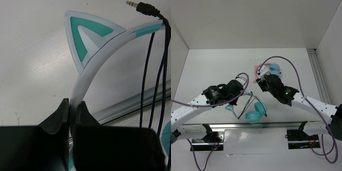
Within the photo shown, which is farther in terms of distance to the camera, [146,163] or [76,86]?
[76,86]

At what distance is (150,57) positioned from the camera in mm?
298

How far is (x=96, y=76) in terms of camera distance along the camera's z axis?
316 millimetres

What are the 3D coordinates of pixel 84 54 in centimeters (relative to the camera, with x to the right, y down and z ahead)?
(-0.1, -2.6, 11.9)

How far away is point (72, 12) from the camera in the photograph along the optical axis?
113 mm

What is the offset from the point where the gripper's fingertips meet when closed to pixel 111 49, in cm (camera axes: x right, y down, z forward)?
(3.3, -4.8, -3.2)

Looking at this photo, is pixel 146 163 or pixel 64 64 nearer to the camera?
pixel 146 163

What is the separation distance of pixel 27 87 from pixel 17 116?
0.087 metres

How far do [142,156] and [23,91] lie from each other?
1.145 ft

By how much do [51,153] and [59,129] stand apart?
0.54 inches

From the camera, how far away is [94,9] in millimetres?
283

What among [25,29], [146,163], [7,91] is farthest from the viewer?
[7,91]

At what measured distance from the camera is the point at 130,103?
0.327 meters

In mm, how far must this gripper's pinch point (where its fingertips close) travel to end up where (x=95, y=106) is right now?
192

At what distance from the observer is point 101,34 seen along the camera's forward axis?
117mm

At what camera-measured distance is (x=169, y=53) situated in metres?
0.294

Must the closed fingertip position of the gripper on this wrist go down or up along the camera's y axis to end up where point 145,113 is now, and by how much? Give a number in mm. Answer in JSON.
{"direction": "down", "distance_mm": 47}

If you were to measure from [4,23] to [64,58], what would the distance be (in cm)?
15.3

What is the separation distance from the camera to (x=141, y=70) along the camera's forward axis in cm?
30.6

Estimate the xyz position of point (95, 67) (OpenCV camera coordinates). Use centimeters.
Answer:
(0.9, -1.6, 12.0)

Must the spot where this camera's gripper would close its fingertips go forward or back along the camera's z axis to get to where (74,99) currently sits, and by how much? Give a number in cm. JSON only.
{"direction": "back", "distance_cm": 2.4}

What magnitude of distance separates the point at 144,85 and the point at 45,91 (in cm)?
22.8

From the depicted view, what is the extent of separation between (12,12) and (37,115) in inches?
9.64

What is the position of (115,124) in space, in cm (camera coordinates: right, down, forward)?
(7.4, 9.6, 34.1)

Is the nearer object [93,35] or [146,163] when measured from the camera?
[146,163]

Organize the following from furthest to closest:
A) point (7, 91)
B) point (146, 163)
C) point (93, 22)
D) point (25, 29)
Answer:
point (7, 91) → point (25, 29) → point (93, 22) → point (146, 163)

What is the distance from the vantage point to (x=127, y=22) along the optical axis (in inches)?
11.19
